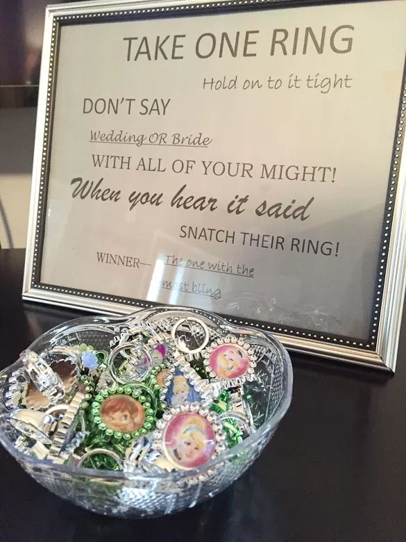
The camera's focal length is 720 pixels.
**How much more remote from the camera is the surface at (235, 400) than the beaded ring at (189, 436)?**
~1.6 in

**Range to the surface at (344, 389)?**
~11.5 in

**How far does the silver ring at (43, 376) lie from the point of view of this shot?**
~9.6 in

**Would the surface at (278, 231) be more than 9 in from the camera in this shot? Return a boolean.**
true

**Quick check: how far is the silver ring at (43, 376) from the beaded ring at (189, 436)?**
~2.3 in

